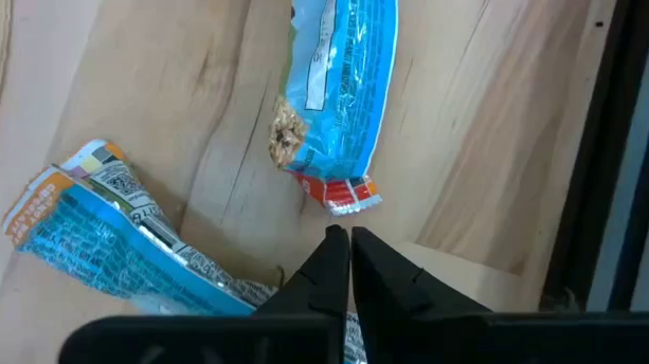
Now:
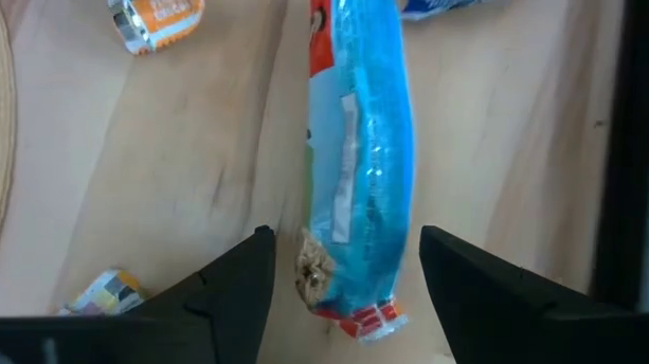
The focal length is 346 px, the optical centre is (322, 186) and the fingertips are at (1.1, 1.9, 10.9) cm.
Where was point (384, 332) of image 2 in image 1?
[356, 208]
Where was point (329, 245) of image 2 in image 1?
[303, 112]
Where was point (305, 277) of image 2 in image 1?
[277, 141]
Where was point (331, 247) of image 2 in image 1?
[305, 113]
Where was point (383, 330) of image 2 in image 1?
[355, 206]
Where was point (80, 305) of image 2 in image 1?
[69, 167]
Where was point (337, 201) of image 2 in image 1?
[313, 67]
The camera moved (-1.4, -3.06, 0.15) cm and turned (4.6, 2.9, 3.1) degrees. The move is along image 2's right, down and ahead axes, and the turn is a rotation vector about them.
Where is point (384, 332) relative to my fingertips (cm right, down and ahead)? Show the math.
Same point in image 1: (356, 208)
Lens distortion: small
Without the rotation = (356, 208) rotated by (-4.6, -2.9, -3.1) degrees = (340, 235)
Parallax in y = 235 − 332 = -97 px
Pixels from centre = 235 − 186 = 49 px
Depth = (focal length × move down − pixels from centre × move ahead) ÷ parallax = (346 × (-3.06) − 49 × 0.15) ÷ (-97) = (-1058.76 − 7.35) ÷ (-97) = -1066.11 ÷ (-97) = 11.0 cm
Right of the camera = (x − centre x) × depth ÷ focal length = (384 − 322) × 11.0 ÷ 346 = 2.0 cm
Down from the camera = (y − centre y) × depth ÷ focal length = (332 − 186) × 11.0 ÷ 346 = 4.6 cm
From the fingertips = (right, down, depth) − fingertips = (2.0, 4.6, 11.0) − (1.1, 1.9, 10.9) = (0.9, 2.7, 0.1) cm
Between the fingers? no
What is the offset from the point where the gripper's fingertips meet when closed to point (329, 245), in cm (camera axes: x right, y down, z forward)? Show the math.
Same point in image 1: (303, 112)
Lens distortion: small
Without the rotation = (303, 112) rotated by (-4.6, -2.9, -3.1) degrees = (283, 142)
Parallax in y = 142 − 245 = -103 px
Pixels from centre = 142 − 186 = -44 px
Depth = (focal length × move down − pixels from centre × move ahead) ÷ parallax = (346 × (-3.06) − (-44) × 0.15) ÷ (-103) = (-1058.76 − (-6.6)) ÷ (-103) = -1052.16 ÷ (-103) = 10.2 cm
Right of the camera = (x − centre x) × depth ÷ focal length = (329 − 322) × 10.2 ÷ 346 = 0.2 cm
Down from the camera = (y − centre y) × depth ÷ focal length = (245 − 186) × 10.2 ÷ 346 = 1.7 cm
From the fingertips = (right, down, depth) − fingertips = (0.2, 1.7, 10.2) − (1.1, 1.9, 10.9) = (-0.9, -0.2, -0.7) cm
Between the fingers? yes
